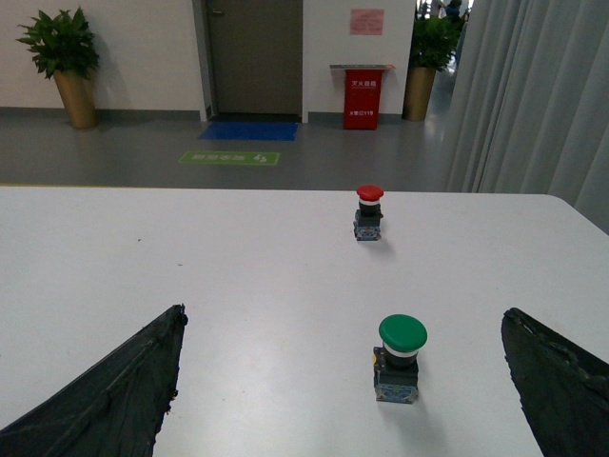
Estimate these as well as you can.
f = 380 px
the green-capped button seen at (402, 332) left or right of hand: right
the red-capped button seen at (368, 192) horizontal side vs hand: right
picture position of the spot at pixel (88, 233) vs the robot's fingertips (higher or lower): higher
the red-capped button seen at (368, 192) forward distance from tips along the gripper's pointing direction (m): 0.408
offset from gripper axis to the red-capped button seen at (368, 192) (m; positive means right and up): [0.078, -0.146]
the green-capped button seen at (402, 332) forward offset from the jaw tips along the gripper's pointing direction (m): 0.140
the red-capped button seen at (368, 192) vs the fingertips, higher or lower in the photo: higher
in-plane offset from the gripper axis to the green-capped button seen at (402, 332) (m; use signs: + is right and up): [0.067, -0.144]
